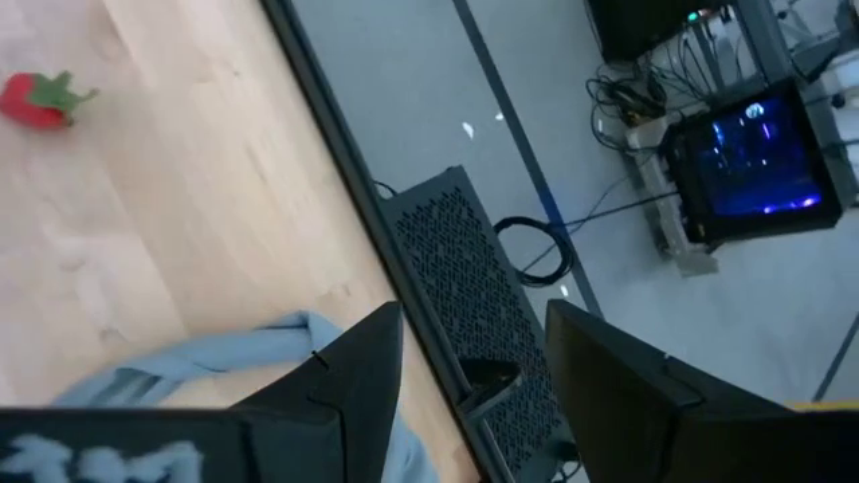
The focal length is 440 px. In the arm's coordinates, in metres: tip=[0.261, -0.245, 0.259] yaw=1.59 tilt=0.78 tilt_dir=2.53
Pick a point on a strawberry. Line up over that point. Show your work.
Strawberry: pixel (40, 102)
Going straight down, the gripper lands at: (274, 339)
Error right in the image ≈ -0.154 m
Error up in the image ≈ 0.141 m
Image right, in the arm's axes = (cos(yaw), sin(yaw)) = (cos(1.59), sin(1.59)) = (-0.019, 1.000)
Image up, in the arm's axes = (-sin(yaw), cos(yaw)) = (-1.000, -0.019)
Move = error right * image right + error up * image up = -0.154 * (-0.019, 1.000) + 0.141 * (-1.000, -0.019) = (-0.138, -0.157) m
Goal = tip + move = (0.261, -0.245) + (-0.138, -0.157) = (0.123, -0.402) m
Distance to move = sqrt((-0.138)^2 + (-0.157)^2) = 0.209 m
Lined up already (within 0.02 m)? 0.209 >= 0.02, so no
